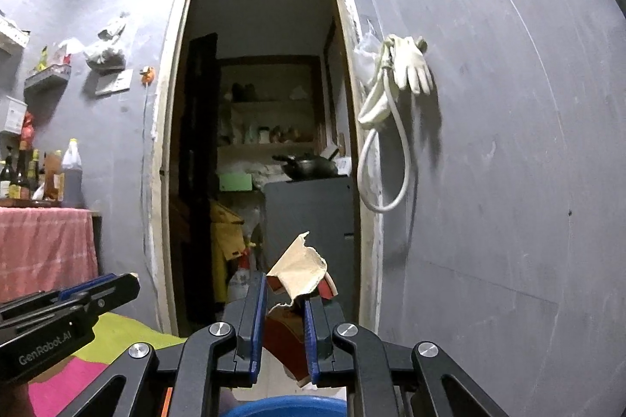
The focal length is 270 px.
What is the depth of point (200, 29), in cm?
156.6
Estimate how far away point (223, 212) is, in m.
1.757
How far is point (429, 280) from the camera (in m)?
0.645
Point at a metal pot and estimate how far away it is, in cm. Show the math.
Location: (308, 166)
Endpoints: (282, 168), (336, 166)
Size in the image = √((336 - 282)² + (168 - 166)²) = 54 px
True size ≈ 29.6 cm
Distance = focal length · true size / size in the image = 270 · 29.6 / 54 = 148.0 cm
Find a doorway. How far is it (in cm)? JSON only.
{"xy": [256, 76], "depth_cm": 211.2}
